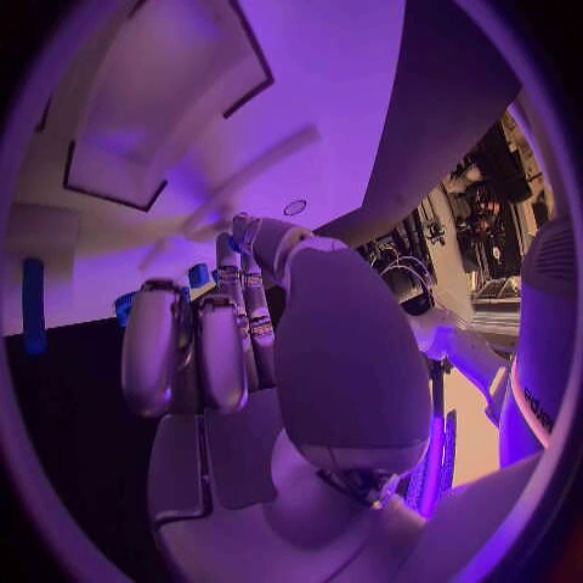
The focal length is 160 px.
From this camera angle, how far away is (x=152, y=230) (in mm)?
89

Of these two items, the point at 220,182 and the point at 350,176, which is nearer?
the point at 220,182

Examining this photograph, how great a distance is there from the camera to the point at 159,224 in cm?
8.9

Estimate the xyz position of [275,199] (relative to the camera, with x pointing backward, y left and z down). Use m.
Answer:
(-0.120, 0.010, -0.057)

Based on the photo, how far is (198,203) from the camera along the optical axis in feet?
0.304

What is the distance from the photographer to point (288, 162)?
9.0 centimetres

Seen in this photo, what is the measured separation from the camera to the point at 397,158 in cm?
12.7

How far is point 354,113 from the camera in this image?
0.231ft

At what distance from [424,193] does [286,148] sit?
1.103ft

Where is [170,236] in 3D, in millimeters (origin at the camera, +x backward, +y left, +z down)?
(-105, 91, -34)

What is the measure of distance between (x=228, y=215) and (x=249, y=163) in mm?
41

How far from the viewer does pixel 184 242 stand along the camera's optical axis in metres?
0.120

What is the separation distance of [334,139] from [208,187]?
8.4 cm

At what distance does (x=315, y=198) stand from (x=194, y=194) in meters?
0.107

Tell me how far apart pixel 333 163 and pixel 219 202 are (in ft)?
0.287

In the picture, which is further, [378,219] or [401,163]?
[378,219]

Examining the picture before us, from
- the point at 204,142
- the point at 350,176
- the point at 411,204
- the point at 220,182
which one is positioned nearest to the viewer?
the point at 204,142

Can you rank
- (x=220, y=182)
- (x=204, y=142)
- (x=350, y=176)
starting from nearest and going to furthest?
(x=204, y=142), (x=220, y=182), (x=350, y=176)

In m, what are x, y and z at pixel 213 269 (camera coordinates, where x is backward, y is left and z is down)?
(-0.192, 0.094, -0.021)

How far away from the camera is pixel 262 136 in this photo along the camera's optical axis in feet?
0.231

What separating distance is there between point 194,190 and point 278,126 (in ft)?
0.184

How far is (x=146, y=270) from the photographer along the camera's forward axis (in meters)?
0.124

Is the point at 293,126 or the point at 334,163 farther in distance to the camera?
the point at 334,163
